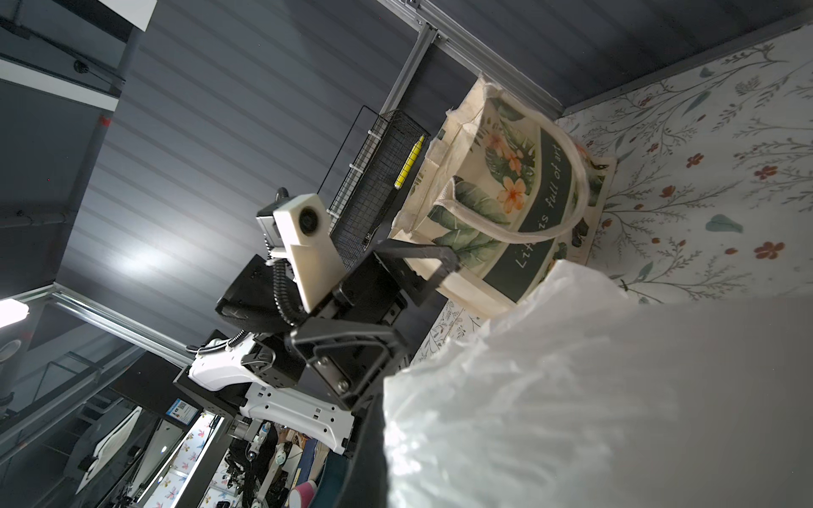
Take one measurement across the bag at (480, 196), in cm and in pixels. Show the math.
Actual size ≈ 30.2 cm
Opposite edges: (423, 161), (585, 262)
Size in the image = √((585 − 423)² + (262 − 161)²) = 191 px
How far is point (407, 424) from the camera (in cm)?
7.7
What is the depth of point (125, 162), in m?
0.70
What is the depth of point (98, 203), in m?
0.71
